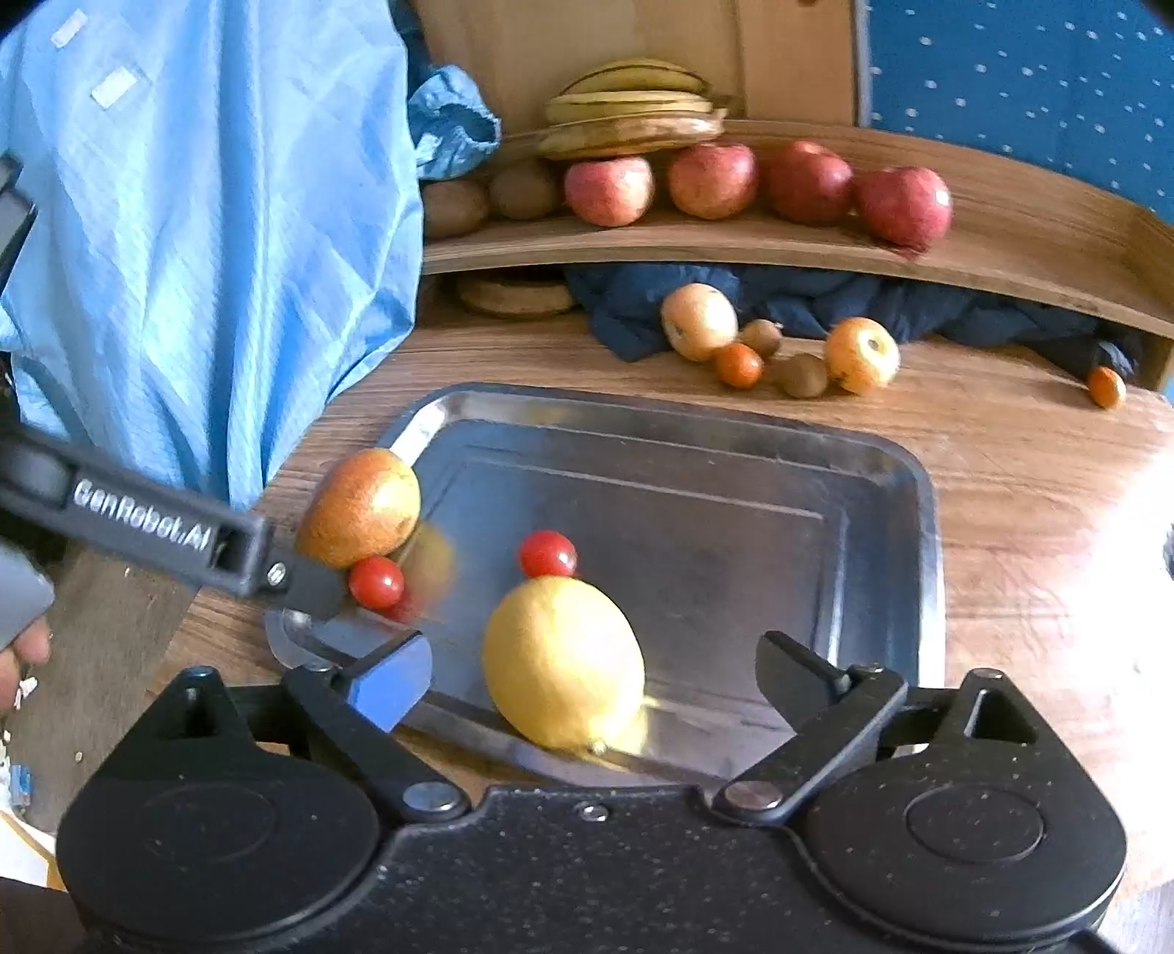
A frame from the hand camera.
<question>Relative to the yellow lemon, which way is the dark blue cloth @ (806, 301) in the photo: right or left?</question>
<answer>right</answer>
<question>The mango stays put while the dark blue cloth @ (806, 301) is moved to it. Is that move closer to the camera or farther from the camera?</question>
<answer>closer</answer>
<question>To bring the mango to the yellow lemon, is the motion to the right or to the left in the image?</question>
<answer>right</answer>
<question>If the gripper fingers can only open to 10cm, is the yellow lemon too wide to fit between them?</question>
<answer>no</answer>
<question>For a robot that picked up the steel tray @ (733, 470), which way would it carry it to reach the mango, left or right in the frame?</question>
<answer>left</answer>
